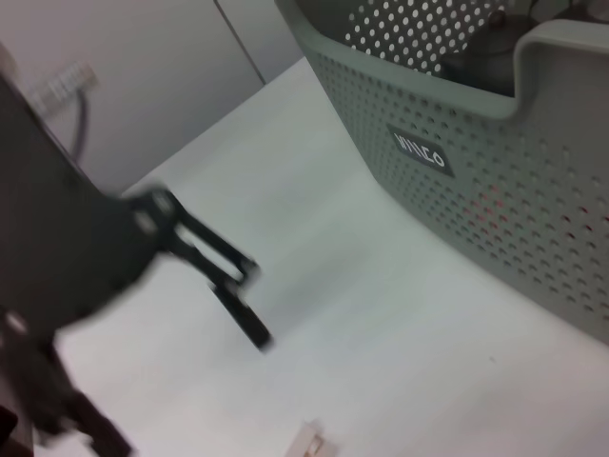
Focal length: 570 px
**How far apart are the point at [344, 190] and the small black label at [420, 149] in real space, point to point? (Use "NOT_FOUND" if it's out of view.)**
0.187 m.

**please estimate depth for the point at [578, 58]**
0.167 m.

